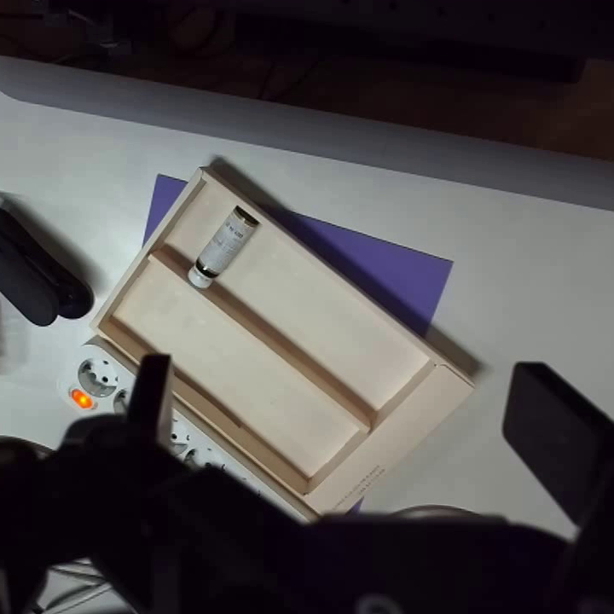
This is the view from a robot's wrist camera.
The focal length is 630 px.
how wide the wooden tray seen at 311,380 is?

about 181 millimeters

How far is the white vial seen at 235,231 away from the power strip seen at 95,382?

about 200 millimeters

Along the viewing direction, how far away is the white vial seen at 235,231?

about 511 millimeters

